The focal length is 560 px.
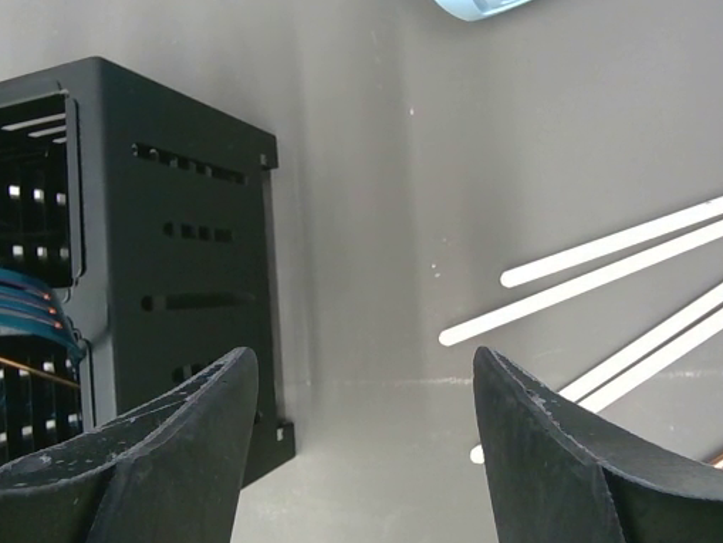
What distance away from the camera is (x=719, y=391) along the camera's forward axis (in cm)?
24.4

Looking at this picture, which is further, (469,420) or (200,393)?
(469,420)

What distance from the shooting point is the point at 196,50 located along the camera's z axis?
35.4cm

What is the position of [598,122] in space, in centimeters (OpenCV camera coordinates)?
(11.4, -7.1, 26.5)

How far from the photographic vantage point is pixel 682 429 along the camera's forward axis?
9.80 inches

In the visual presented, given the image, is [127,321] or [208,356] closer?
[127,321]

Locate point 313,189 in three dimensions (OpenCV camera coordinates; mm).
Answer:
(-28, -47, 323)

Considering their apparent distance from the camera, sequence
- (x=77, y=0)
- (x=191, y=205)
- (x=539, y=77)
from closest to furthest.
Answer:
(x=191, y=205), (x=539, y=77), (x=77, y=0)

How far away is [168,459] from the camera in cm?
8.4

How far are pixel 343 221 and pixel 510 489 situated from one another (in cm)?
22.3

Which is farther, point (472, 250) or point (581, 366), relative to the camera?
point (472, 250)

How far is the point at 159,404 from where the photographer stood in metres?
0.100

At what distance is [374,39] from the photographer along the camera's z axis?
31.0 centimetres

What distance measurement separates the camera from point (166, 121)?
0.801ft

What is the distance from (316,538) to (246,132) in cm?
23.3

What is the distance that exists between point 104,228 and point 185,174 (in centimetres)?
5.4

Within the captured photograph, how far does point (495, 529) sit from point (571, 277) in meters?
0.135

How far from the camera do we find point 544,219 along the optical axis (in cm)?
27.4

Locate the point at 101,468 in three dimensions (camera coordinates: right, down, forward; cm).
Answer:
(-3.3, 2.5, 7.1)

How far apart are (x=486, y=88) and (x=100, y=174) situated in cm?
18.8

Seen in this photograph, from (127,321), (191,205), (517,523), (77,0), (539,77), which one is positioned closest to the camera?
(517,523)

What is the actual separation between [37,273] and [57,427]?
0.079 metres

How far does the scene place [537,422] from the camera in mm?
92
